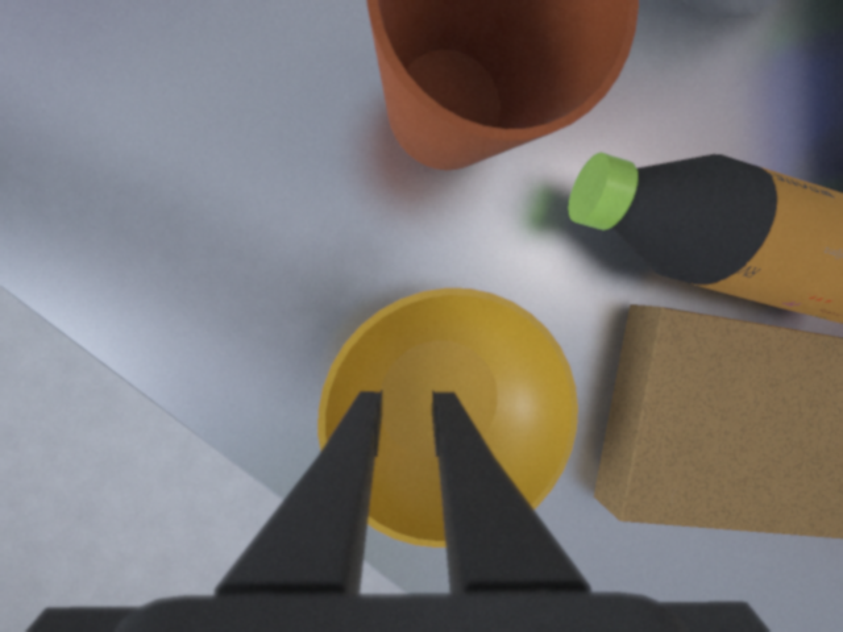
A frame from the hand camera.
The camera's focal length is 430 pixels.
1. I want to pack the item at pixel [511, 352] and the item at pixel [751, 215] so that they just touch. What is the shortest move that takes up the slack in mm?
46
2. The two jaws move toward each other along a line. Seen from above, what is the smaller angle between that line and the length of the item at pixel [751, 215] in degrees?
12
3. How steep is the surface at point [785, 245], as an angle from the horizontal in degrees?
18
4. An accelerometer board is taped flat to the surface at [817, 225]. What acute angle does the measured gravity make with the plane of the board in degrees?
86
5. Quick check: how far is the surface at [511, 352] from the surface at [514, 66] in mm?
125
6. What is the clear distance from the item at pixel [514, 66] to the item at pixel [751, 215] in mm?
32
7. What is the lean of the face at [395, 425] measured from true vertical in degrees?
90
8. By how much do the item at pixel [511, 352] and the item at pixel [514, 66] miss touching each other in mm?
50
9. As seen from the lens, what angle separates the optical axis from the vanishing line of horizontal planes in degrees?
80
